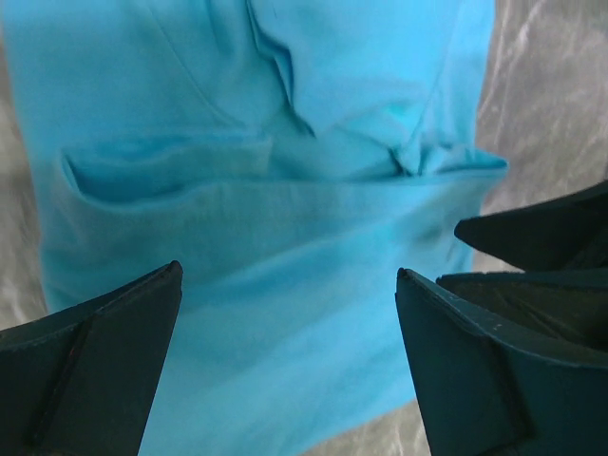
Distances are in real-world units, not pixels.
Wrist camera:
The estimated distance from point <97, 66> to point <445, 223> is 22 cm.
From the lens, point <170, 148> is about 14 cm away.
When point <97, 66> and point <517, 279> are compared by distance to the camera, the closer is point <97, 66>.
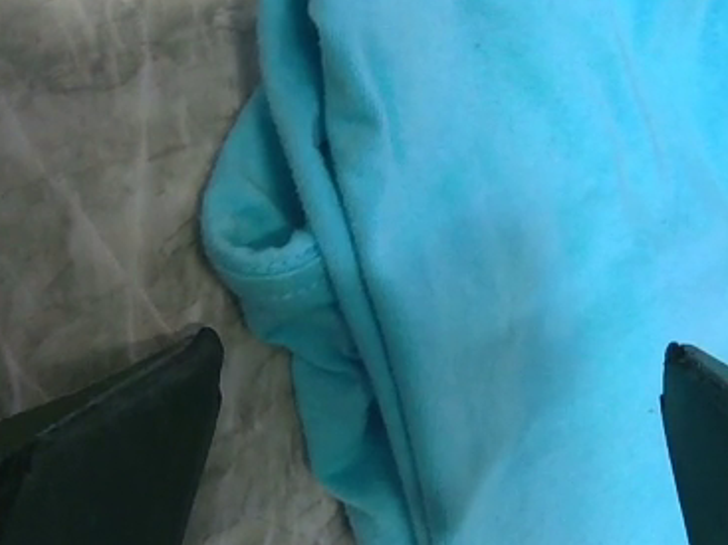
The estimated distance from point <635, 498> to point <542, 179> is 9 cm.
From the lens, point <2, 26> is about 14 cm away.
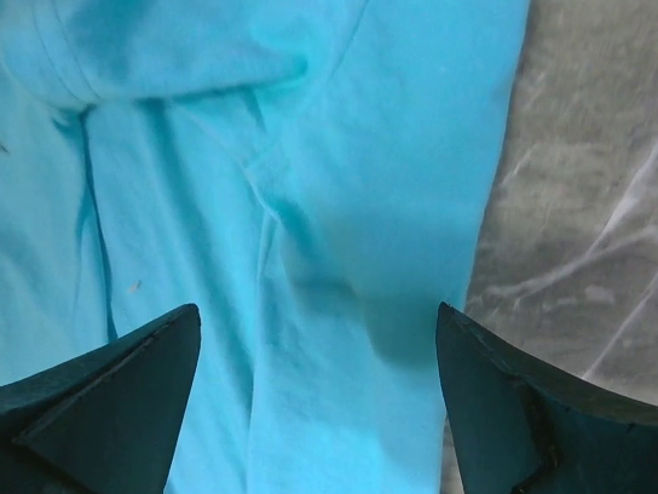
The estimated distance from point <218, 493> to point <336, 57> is 20 cm.
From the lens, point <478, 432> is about 10 cm away.
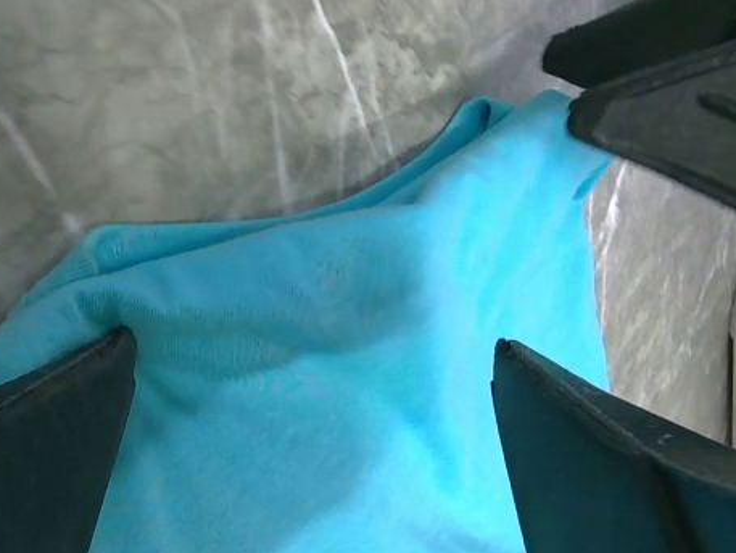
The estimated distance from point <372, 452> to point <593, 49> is 17 cm.
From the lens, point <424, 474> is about 22 cm away.
